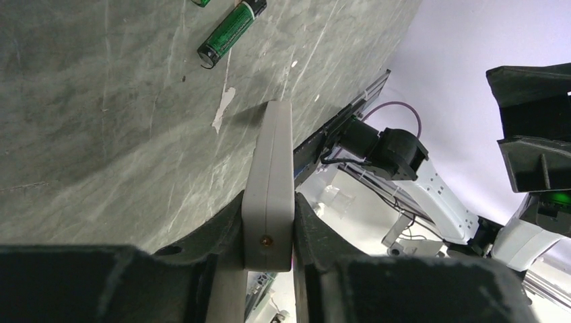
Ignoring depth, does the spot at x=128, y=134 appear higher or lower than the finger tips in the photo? Higher.
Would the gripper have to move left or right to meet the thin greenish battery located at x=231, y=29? Left.
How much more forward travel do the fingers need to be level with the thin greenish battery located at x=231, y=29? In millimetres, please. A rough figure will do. 55 mm.
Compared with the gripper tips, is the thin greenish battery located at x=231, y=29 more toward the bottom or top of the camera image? Top.
